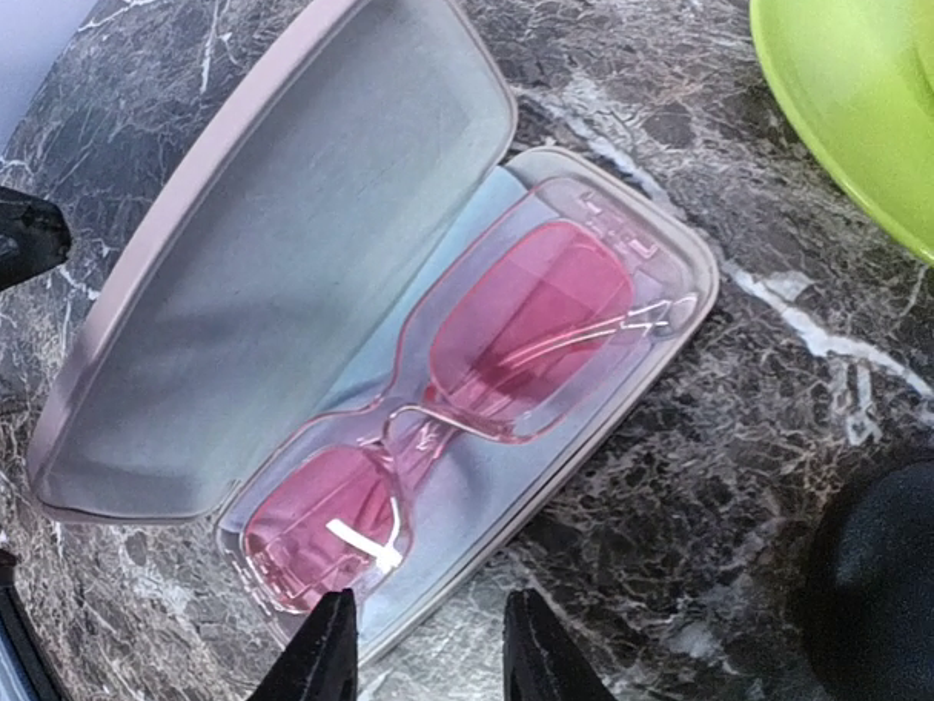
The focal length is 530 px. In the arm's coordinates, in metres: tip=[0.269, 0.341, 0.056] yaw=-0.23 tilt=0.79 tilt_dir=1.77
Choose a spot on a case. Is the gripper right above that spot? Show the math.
Case: at (361, 337)
Going straight down, the gripper lands at: (496, 575)
Gap right in the picture: about -0.038 m
Gap up in the picture: about 0.069 m
Picture right, in the arm's axes = (cos(yaw), sin(yaw)) = (cos(-0.23), sin(-0.23)) = (0.974, -0.228)
Picture up, in the arm's axes = (-sin(yaw), cos(yaw)) = (0.228, 0.974)
Move = gap right * picture right + gap up * picture up = -0.038 * (0.974, -0.228) + 0.069 * (0.228, 0.974) = (-0.021, 0.076) m
Goal = tip + move = (0.269, 0.341) + (-0.021, 0.076) = (0.248, 0.417) m
Distance to move = sqrt((-0.021)^2 + 0.076^2) = 0.079 m
Lined up (within 0.02 m)? 0.079 >= 0.02, so no
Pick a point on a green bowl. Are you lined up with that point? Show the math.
Green bowl: at (833, 37)
Going straight down, the gripper lands at: (496, 575)
Gap right in the picture: about 0.128 m
Gap up in the picture: about 0.151 m
Picture right, in the arm's axes = (cos(yaw), sin(yaw)) = (cos(-0.23), sin(-0.23)) = (0.974, -0.228)
Picture up, in the arm's axes = (-sin(yaw), cos(yaw)) = (0.228, 0.974)
Move = gap right * picture right + gap up * picture up = 0.128 * (0.974, -0.228) + 0.151 * (0.228, 0.974) = (0.159, 0.118) m
Goal = tip + move = (0.269, 0.341) + (0.159, 0.118) = (0.428, 0.459) m
Distance to move = sqrt(0.159^2 + 0.118^2) = 0.198 m
Lined up (within 0.02 m)? 0.198 >= 0.02, so no
